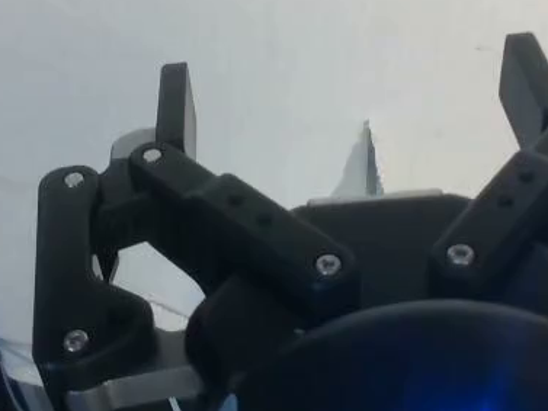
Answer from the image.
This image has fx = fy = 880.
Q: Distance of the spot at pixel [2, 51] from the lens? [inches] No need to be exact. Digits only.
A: 26
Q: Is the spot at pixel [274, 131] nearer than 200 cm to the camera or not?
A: yes
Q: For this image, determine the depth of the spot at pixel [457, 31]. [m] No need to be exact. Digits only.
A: 0.64
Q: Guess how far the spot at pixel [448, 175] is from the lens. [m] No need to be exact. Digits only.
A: 0.75
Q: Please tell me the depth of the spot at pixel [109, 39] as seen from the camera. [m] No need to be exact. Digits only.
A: 0.64
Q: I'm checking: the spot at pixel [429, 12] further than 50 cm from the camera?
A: yes
